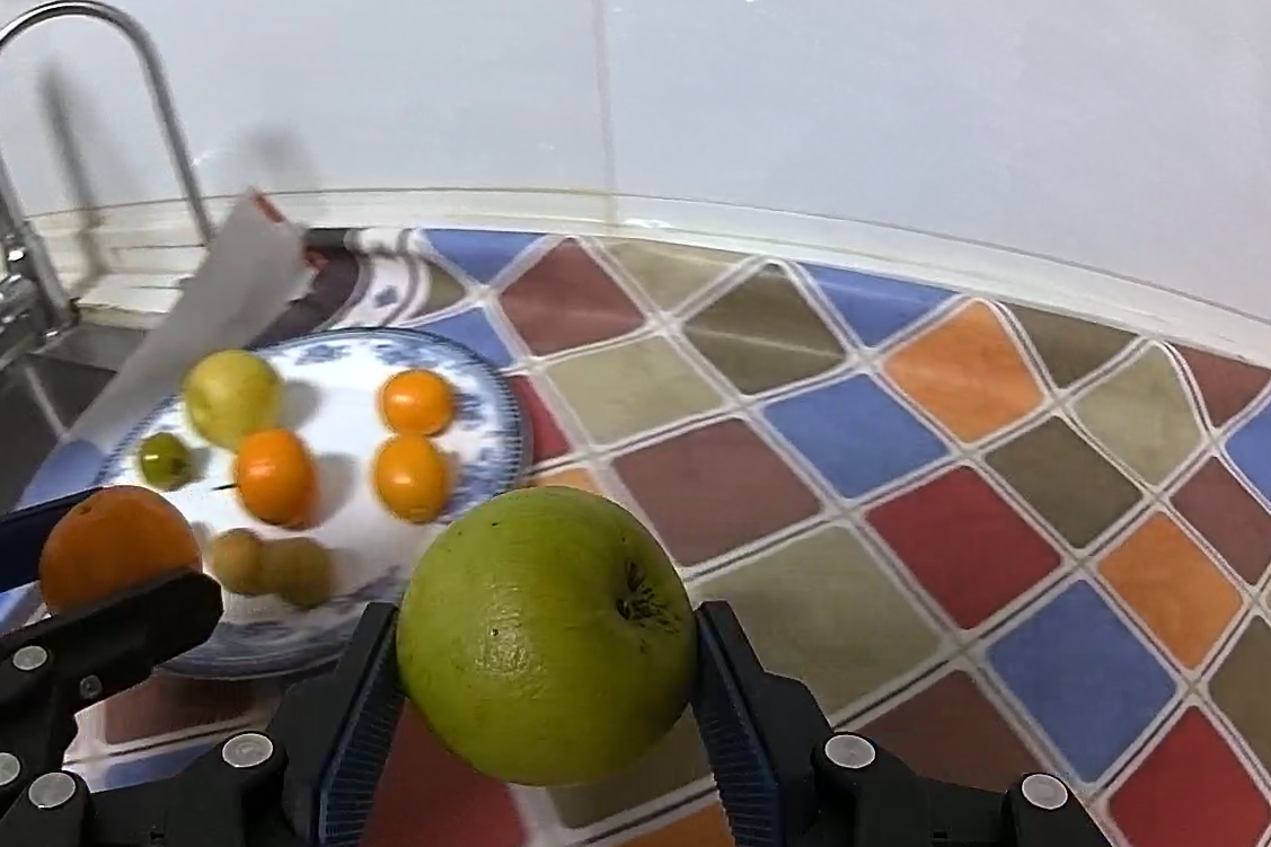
Please estimate how far the blue-and-white plate at (333, 373) lies from the large green fruit at (546, 623). Give it in centimeters. 29.3 cm
the large green fruit at (546, 623), width
Give it in centimeters. 4.5 cm
Depth-wise, which is further back, the orange at (126, 537) or the large green fruit at (546, 623)? the orange
What's the z-distance of the blue-and-white plate at (333, 373) from the camera (centimeters)? 35.6 cm
